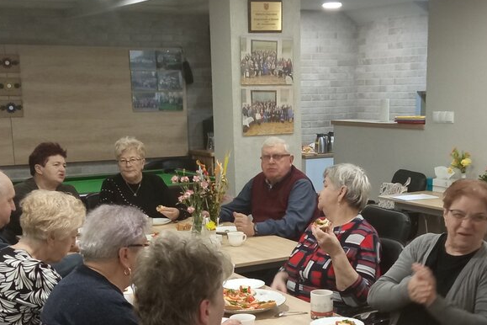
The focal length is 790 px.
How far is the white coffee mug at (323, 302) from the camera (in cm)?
300.7
